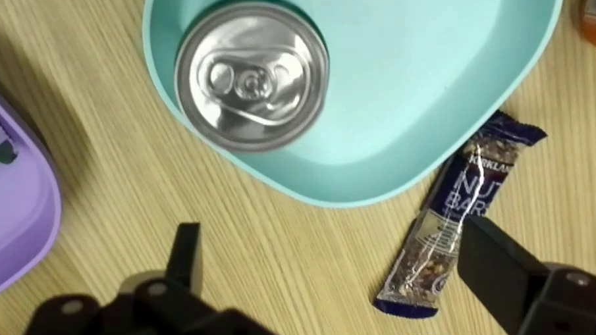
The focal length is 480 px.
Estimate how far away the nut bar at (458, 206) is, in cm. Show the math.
Real span ≈ 15.8 cm
Edge pixels: (392, 314), (513, 119)
Span in the image = √((513 − 392)² + (314 − 119)²) = 229 px
Depth = focal length × real span ÷ span in the image = 480 × 15.8 ÷ 229 = 33.1 cm
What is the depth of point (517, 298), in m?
0.12
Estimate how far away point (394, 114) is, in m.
0.29
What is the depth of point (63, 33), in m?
0.26
